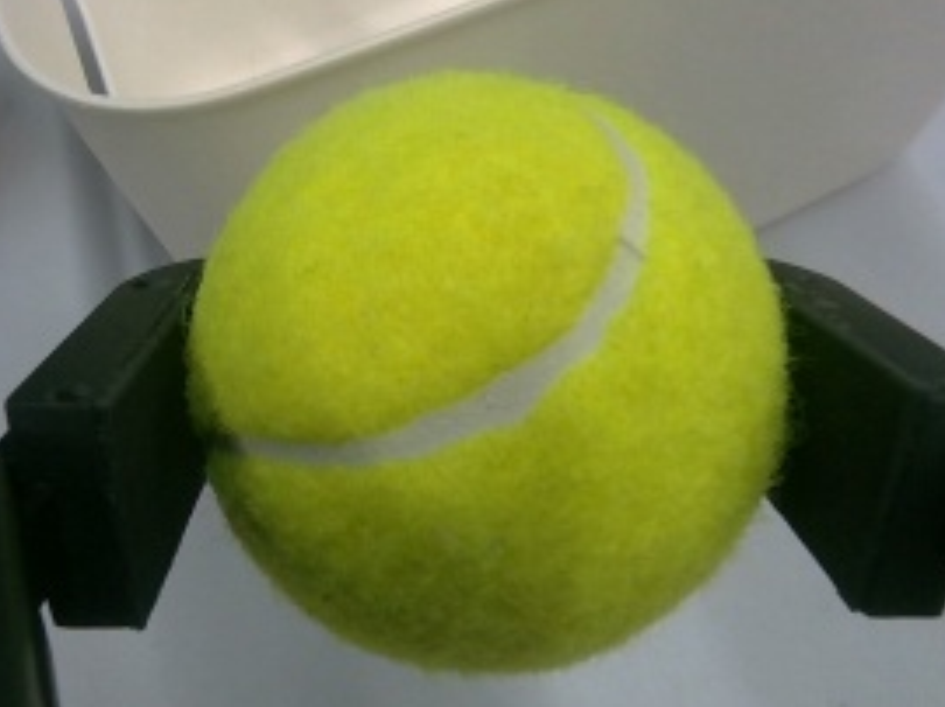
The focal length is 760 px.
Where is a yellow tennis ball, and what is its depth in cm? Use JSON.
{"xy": [491, 365], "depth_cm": 6.8}
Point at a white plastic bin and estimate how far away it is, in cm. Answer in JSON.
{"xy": [785, 26], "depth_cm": 15.8}
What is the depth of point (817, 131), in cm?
20.8
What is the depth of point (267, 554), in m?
0.080
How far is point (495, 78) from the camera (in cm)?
8.5
